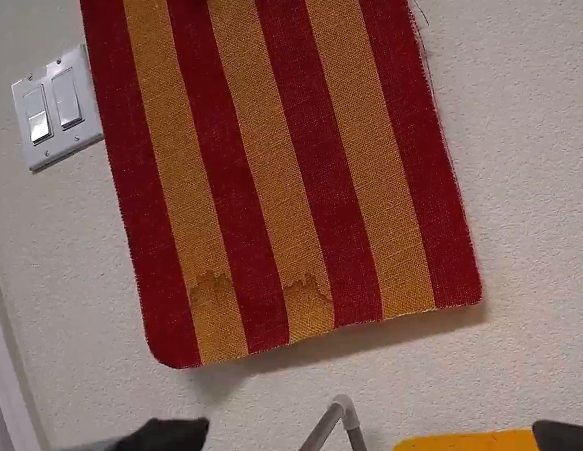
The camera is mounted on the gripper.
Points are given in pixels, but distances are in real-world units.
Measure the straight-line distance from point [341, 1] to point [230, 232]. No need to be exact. ~25 cm
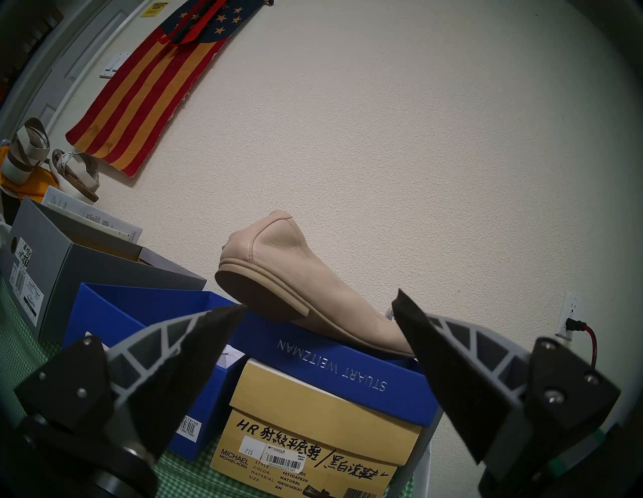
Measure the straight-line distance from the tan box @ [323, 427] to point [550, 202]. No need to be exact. ~73 cm
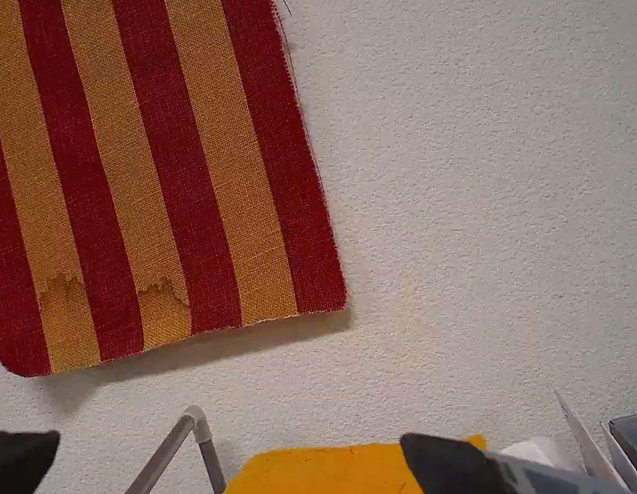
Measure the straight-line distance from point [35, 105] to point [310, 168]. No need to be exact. ~27 cm
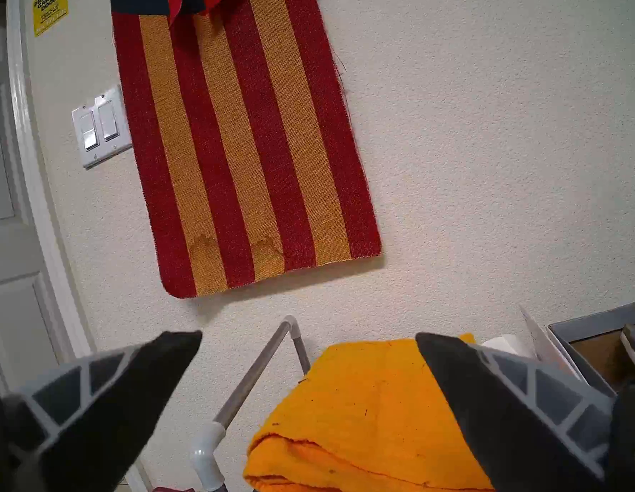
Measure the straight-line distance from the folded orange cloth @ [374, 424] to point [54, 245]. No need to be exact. ~65 cm
